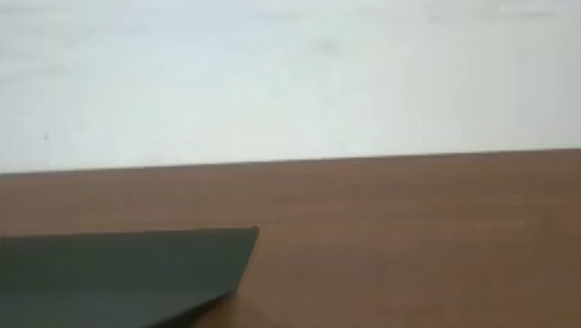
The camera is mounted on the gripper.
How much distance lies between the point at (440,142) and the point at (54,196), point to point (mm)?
341
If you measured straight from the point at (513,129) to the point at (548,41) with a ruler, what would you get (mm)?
80
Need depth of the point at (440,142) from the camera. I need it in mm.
632
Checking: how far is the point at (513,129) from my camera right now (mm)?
616
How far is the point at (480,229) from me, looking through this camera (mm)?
508
